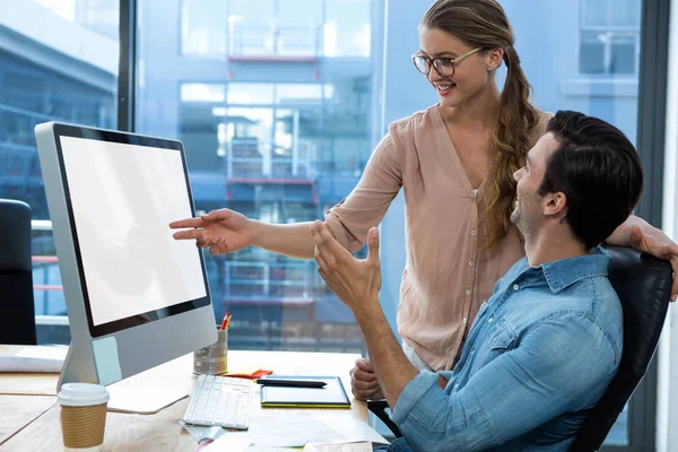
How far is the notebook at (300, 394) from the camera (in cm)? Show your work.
Opposite edges: (260, 392), (346, 392)
Real size ~ 18.9 cm
Size in pixels = 346 - 260 = 86 px
Focal length ~ 700 px
Distance = focal length * real size / size in pixels = 700 * 18.9 / 86 = 153.8 cm
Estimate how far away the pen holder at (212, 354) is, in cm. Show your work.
Opposite edges: (218, 329), (218, 375)
Real size ~ 11.4 cm
Size in pixels = 375 - 329 = 46 px
Distance = focal length * real size / size in pixels = 700 * 11.4 / 46 = 173.5 cm
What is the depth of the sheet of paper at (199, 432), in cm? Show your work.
Opposite edges: (178, 423), (225, 431)
Real size ~ 8.8 cm
Size in pixels = sqrt((225 - 178)**2 + (431 - 423)**2) = 48 px
Distance = focal length * real size / size in pixels = 700 * 8.8 / 48 = 128.3 cm
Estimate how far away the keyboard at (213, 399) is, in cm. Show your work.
Opposite edges: (186, 407), (251, 407)
Real size ~ 13.3 cm
Size in pixels = 251 - 186 = 65 px
Distance = focal length * real size / size in pixels = 700 * 13.3 / 65 = 143.2 cm
